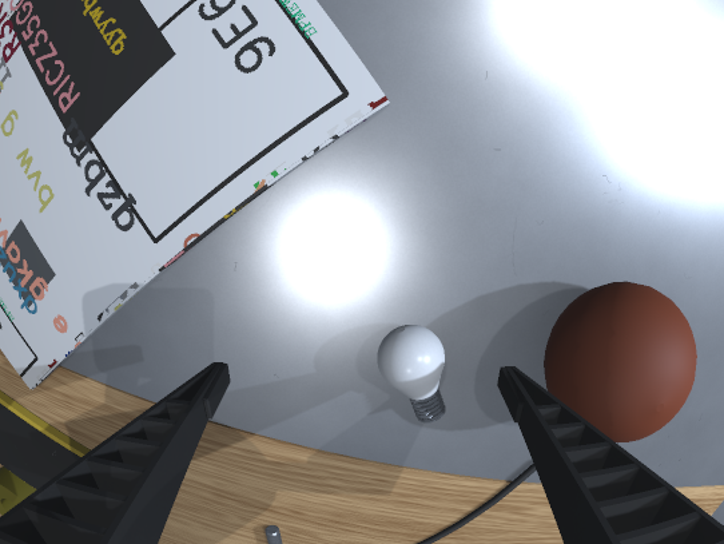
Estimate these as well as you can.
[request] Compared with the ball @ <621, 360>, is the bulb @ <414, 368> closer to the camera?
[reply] Nope.
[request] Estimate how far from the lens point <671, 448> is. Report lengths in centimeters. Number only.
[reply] 17.6
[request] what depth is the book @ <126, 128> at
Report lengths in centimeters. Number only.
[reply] 12.6
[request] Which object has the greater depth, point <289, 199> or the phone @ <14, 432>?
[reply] phone @ <14, 432>
